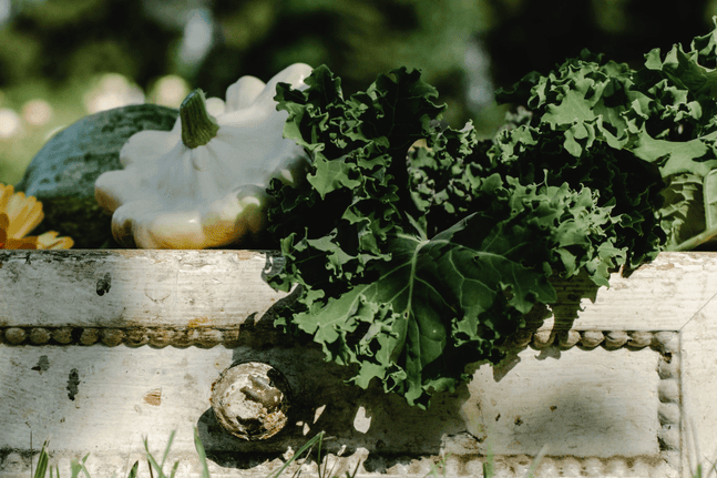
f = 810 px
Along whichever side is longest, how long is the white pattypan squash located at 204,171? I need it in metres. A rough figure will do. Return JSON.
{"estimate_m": 0.13}
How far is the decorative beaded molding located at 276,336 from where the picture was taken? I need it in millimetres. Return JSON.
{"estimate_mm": 360}
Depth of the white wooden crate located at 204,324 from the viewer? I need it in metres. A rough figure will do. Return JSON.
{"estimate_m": 0.36}
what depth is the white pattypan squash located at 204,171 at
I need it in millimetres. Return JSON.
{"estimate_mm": 409}
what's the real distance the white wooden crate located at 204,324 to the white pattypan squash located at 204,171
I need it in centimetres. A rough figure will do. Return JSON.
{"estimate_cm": 9}
